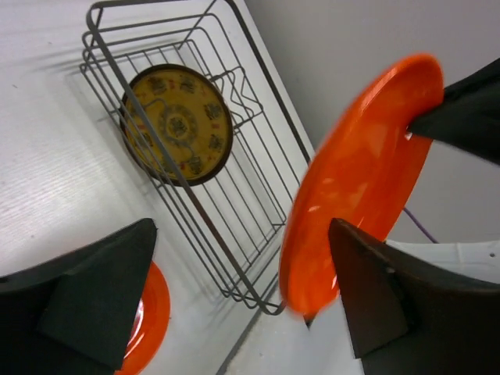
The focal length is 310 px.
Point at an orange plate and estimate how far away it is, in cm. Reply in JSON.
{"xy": [363, 172], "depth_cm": 19.1}
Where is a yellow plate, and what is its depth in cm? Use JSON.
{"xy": [184, 107], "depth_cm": 36.8}
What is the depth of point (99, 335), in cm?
9.7
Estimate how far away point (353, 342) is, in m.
0.115
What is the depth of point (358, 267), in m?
0.109
